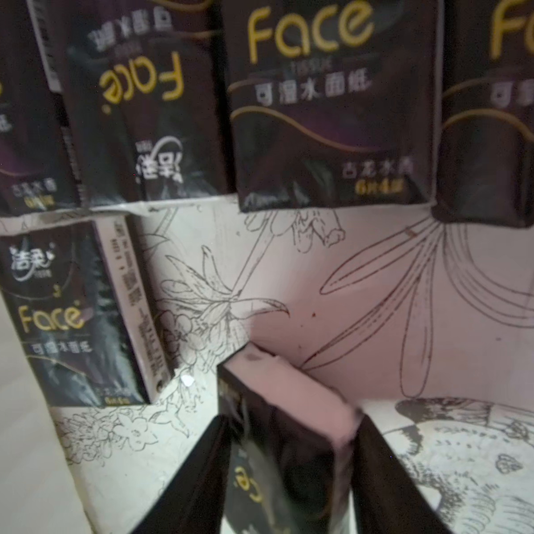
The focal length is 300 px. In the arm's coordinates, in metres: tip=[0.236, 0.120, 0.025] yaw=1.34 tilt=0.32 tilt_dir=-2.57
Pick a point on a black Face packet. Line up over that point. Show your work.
Black Face packet: at (285, 467)
Going straight down, the gripper lands at: (291, 432)
Gap right in the picture ≈ 0.001 m
Gap up in the picture ≈ -0.001 m
Picture right, in the arm's axes = (cos(yaw), sin(yaw)) = (cos(1.34), sin(1.34)) = (0.229, 0.973)
Picture up, in the arm's axes = (-sin(yaw), cos(yaw)) = (-0.973, 0.229)
Move = gap right × picture right + gap up × picture up = 0.001 × (0.229, 0.973) + (-0.001) × (-0.973, 0.229) = (0.001, 0.001) m
New position = tip + move = (0.236, 0.120) + (0.001, 0.001) = (0.237, 0.121) m
Distance to move = √(0.001² + 0.001²) = 0.001 m
Lined up before moving (within 0.02 m)? 0.001 < 0.02, so yes
